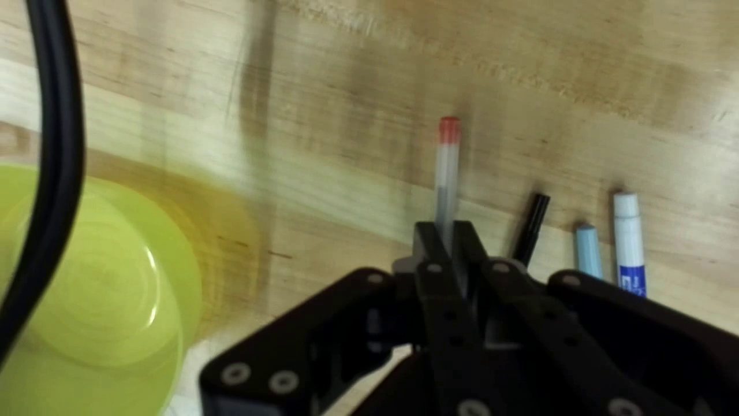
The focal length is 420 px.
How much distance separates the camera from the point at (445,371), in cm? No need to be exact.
Around 8 cm
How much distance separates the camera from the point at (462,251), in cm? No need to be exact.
Around 15 cm
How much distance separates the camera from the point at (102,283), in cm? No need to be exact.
Around 20 cm
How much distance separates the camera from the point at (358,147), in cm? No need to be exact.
Around 19 cm
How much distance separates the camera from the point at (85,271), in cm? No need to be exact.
Around 20 cm
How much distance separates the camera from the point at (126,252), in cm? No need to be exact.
Around 20 cm
